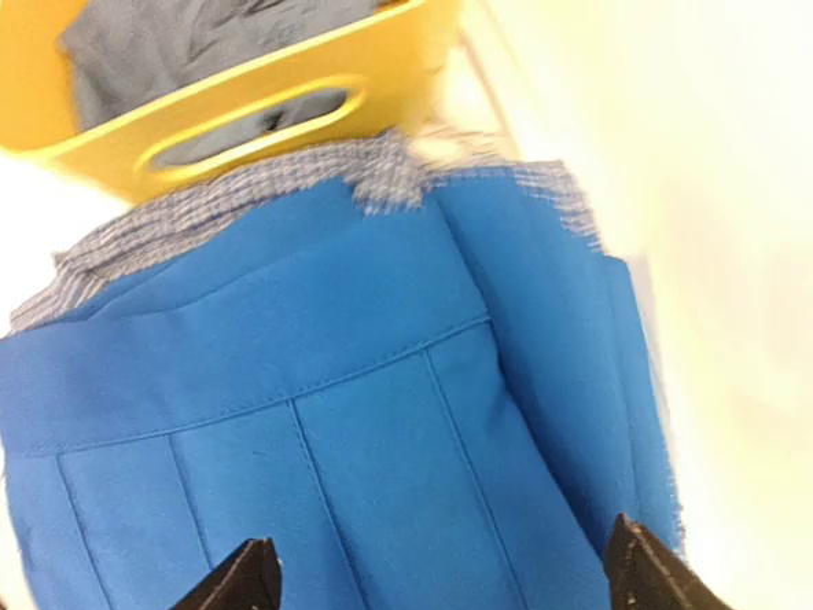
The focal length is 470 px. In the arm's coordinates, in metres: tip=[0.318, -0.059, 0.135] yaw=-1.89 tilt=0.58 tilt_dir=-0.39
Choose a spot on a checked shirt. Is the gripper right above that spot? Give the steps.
Checked shirt: pixel (208, 221)
Where the gripper would land: (423, 494)
Offset right in the picture ≈ -0.084 m
Offset up in the picture ≈ 0.103 m
Picture right, in the arm's axes = (cos(yaw), sin(yaw)) = (cos(-1.89), sin(-1.89)) = (-0.314, -0.949)
Picture up, in the arm's axes = (-sin(yaw), cos(yaw)) = (0.949, -0.314)
Move = offset right · picture right + offset up · picture up = -0.084 · (-0.314, -0.949) + 0.103 · (0.949, -0.314) = (0.124, 0.047) m
Goal = tip + move = (0.318, -0.059) + (0.124, 0.047) = (0.442, -0.012) m
Distance to move = √(0.124² + 0.047²) = 0.133 m
Lined up (within 0.02 m)? 0.133 ≥ 0.02, so no
